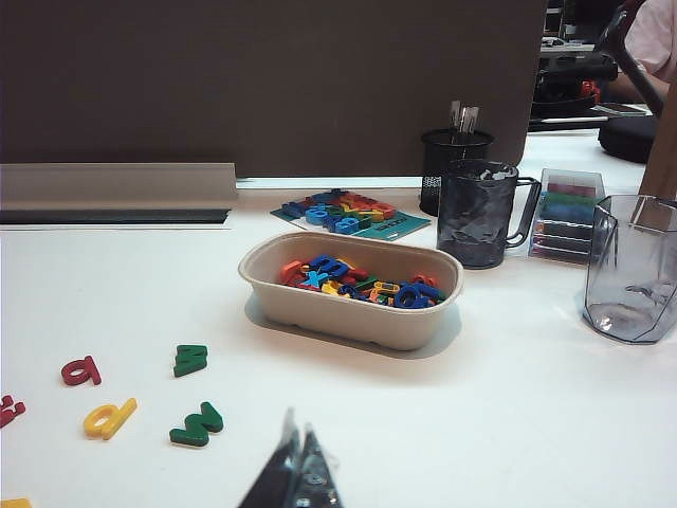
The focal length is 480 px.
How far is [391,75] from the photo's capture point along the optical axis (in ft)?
2.144

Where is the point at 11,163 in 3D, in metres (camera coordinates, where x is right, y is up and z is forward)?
(-0.490, 0.131, 0.708)

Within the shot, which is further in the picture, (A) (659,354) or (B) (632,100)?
(B) (632,100)

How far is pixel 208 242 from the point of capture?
56.5cm

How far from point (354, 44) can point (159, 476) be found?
1.807 ft

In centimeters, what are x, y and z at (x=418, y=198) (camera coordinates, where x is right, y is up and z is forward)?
(10.7, 7.9, 70.0)

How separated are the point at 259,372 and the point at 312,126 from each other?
0.423 m

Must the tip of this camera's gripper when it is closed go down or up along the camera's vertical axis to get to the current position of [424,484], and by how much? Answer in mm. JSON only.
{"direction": "down", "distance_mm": 93}

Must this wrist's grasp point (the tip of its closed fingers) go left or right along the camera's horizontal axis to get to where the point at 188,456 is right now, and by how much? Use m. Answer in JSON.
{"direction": "left", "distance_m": 0.085}

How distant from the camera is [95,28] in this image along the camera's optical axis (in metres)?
0.624

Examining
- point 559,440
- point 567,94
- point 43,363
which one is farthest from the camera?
point 567,94

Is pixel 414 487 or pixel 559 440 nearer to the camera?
pixel 414 487

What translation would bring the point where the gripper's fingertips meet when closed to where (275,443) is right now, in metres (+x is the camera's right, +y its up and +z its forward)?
(-0.034, -0.081, 0.203)

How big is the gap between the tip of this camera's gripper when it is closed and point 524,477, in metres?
0.231

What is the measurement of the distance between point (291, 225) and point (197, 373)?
282 millimetres

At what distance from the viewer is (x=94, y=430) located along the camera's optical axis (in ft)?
0.997

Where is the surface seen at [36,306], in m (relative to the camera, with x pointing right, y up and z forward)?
(-0.283, -0.050, 0.444)

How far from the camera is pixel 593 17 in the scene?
11.857ft

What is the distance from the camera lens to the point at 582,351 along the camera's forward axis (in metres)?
0.378

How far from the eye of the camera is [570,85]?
1.064 metres

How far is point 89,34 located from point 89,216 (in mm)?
236

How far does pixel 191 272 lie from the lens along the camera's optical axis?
19.68 inches

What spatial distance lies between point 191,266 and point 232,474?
0.277m

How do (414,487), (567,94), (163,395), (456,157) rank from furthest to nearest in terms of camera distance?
(567,94) > (456,157) > (163,395) > (414,487)

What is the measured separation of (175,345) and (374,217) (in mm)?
305

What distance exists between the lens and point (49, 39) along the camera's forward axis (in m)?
0.630

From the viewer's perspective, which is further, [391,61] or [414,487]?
[391,61]
